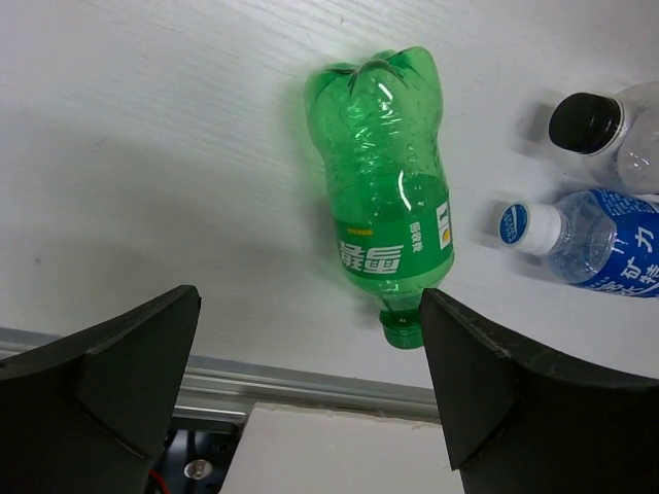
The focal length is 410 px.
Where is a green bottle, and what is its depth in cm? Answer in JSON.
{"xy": [374, 113], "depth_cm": 16.6}
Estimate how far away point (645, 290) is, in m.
0.24
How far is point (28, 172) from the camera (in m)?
0.19
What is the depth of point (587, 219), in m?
0.23
